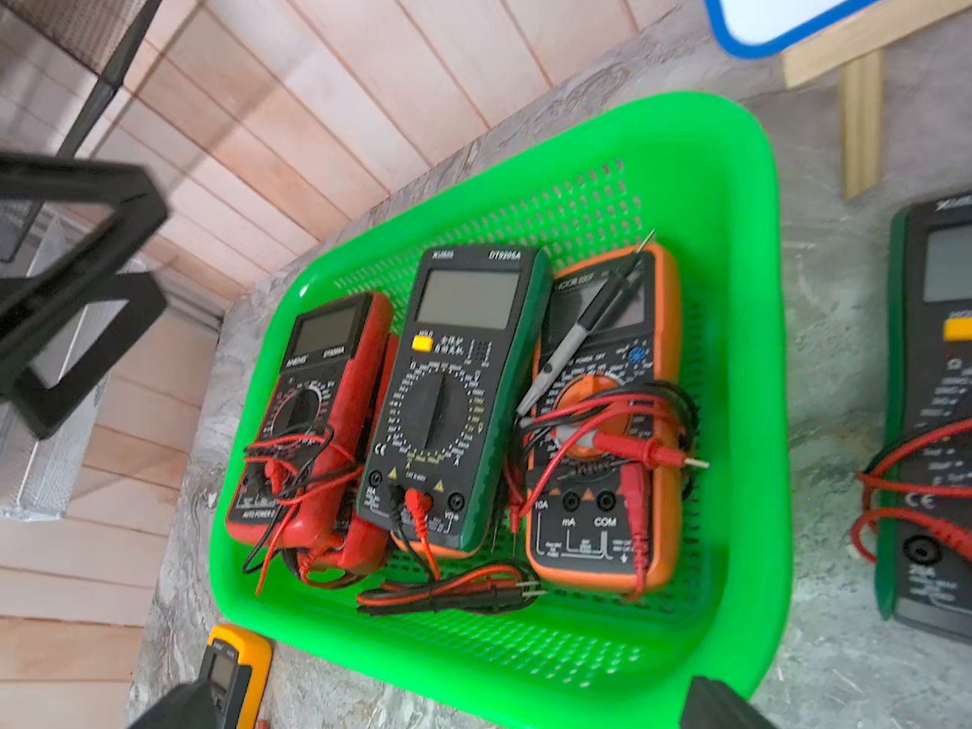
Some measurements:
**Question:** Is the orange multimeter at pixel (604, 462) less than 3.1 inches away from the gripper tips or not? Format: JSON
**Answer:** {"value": false}

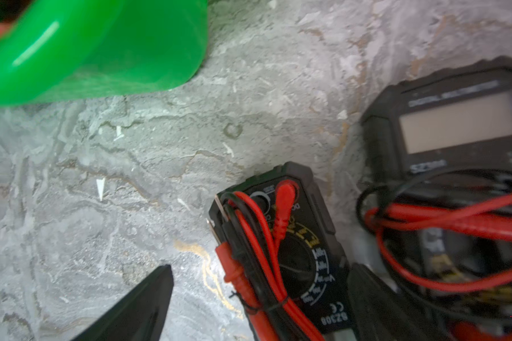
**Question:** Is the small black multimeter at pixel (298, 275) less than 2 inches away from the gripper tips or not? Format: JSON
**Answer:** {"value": true}

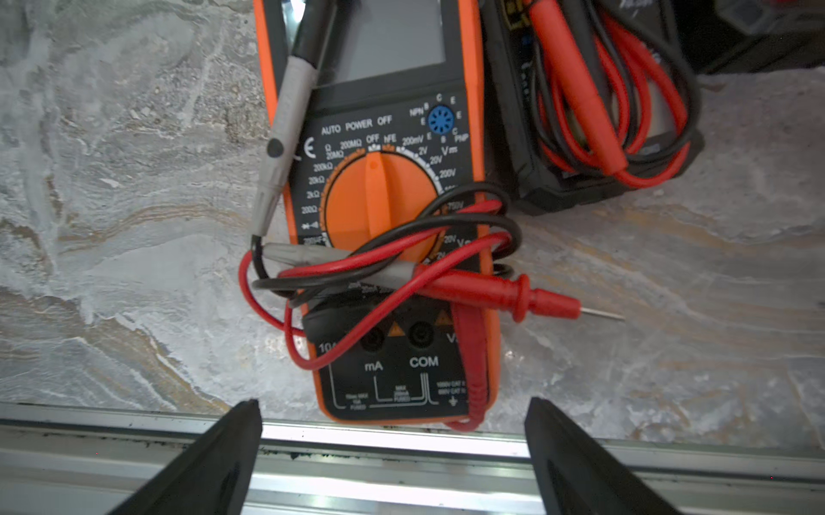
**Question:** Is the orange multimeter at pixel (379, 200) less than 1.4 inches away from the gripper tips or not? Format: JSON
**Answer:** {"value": false}

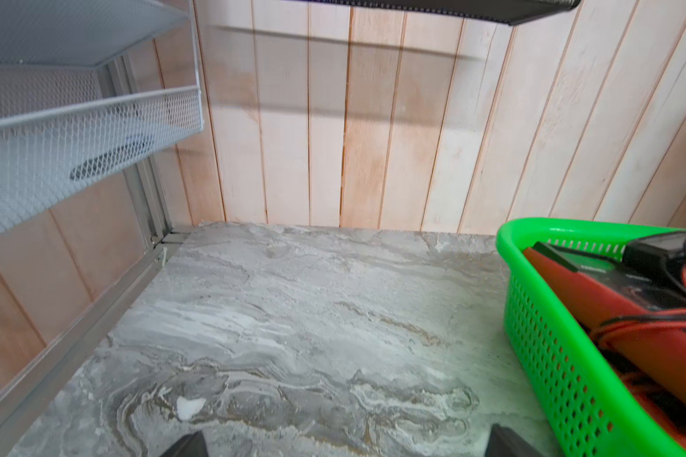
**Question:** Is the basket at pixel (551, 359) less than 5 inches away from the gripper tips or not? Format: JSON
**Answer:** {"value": false}

